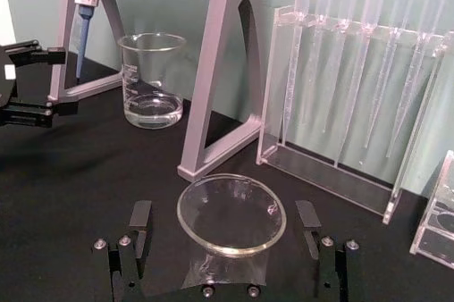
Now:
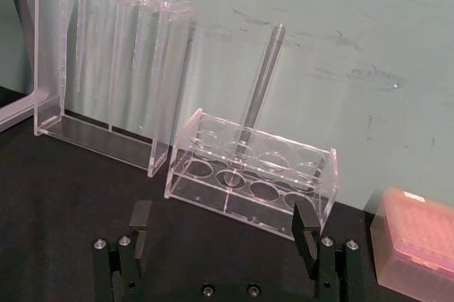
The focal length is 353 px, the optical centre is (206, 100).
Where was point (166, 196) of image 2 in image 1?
[412, 250]
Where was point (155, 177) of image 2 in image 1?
[392, 225]
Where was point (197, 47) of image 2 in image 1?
[446, 80]
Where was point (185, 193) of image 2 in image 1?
[433, 250]
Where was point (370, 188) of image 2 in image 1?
out of view
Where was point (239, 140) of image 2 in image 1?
out of view
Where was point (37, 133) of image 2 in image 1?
[259, 162]
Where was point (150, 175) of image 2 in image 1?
[386, 222]
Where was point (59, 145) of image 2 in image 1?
[282, 177]
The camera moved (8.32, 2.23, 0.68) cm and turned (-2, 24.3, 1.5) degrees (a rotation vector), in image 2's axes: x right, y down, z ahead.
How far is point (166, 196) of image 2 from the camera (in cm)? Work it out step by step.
Match in image 1: (412, 250)
Lens distortion: small
With the camera's turn undone = (412, 250) rotated by (2, -24.3, -1.5) degrees = (245, 214)
Parallax in x = 245 − 166 = 79 px
Pixels from centre = 245 − 206 = 39 px
Depth = (focal length × move right − pixels from centre × move ahead) ÷ parallax = (353 × 8.32 − 39 × 0.68) ÷ 79 = (2936.96 − 26.52) ÷ 79 = 2910.44 ÷ 79 = 36.8 cm
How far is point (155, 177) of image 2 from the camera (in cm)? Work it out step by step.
Match in image 1: (392, 225)
Lens distortion: small
With the camera's turn undone = (392, 225) rotated by (2, -24.3, -1.5) degrees = (229, 195)
Parallax in x = 229 − 155 = 74 px
Pixels from centre = 229 − 206 = 23 px
Depth = (focal length × move right − pixels from centre × move ahead) ÷ parallax = (353 × 8.32 − 23 × 0.68) ÷ 74 = (2936.96 − 15.64) ÷ 74 = 2921.32 ÷ 74 = 39.5 cm
